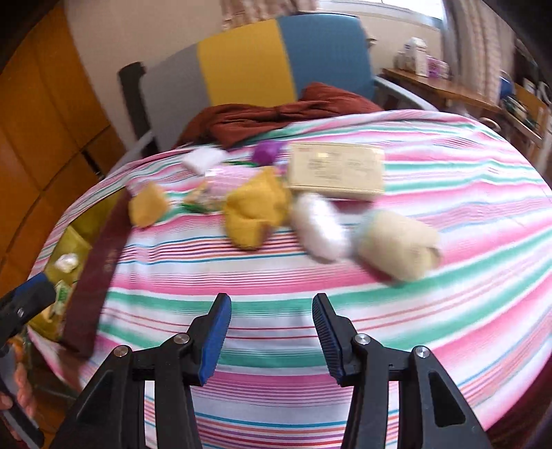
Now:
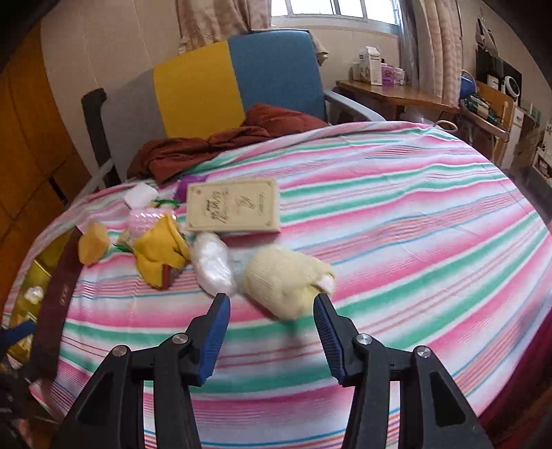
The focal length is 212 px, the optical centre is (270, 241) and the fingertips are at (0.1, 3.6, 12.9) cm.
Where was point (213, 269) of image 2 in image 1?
[327, 229]
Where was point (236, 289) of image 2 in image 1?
[352, 251]
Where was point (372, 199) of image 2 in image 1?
[447, 182]
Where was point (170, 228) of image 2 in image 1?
[271, 183]
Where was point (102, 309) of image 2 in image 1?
[165, 275]
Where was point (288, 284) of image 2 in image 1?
[414, 245]
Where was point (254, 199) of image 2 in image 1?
[363, 163]
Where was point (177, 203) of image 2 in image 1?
[254, 167]
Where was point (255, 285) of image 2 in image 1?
[378, 246]
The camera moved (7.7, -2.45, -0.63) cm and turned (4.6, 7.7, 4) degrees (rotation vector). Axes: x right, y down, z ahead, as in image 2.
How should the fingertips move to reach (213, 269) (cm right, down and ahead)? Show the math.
In image 1: (327, 229)
Lens distortion: small
Corrected for the turn = (327, 229) rotated by (-4.6, -7.7, -4) degrees = (297, 243)
Shift in x = 297 - 213 = 84 px
Pixels from centre = 297 - 270 = 27 px
Depth = (focal length * move right - pixels from centre * move ahead) / shift = (212 * 7.7 - 27 * (-0.63)) / 84 = (1632.4 - (-17.01)) / 84 = 1649.41 / 84 = 19.6 cm
Right of the camera = (x - centre x) * depth / focal length = (213 - 270) * 19.6 / 212 = -5.3 cm
Down from the camera = (y - centre y) * depth / focal length = (269 - 241) * 19.6 / 212 = 2.6 cm
From the fingertips = (right, down, depth) - fingertips = (-5.3, 2.6, 19.6) - (0.1, 3.6, 12.9) = (-5.4, -1.0, 6.7) cm
Would closing now pinch that exact spot? no
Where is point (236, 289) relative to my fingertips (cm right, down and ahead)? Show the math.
In image 1: (352, 251)
Lens distortion: small
Corrected for the turn = (352, 251) rotated by (-4.6, -7.7, -4) degrees = (322, 263)
Shift in x = 322 - 236 = 86 px
Pixels from centre = 322 - 270 = 52 px
Depth = (focal length * move right - pixels from centre * move ahead) / shift = (212 * 7.7 - 52 * (-0.63)) / 86 = (1632.4 - (-32.76)) / 86 = 1665.16 / 86 = 19.4 cm
Right of the camera ~ -3.2 cm
Down from the camera ~ 4.5 cm
From the fingertips = (right, down, depth) - fingertips = (-3.2, 4.5, 19.4) - (0.1, 3.6, 12.9) = (-3.3, 0.9, 6.5) cm
Would closing now pinch that exact spot? no
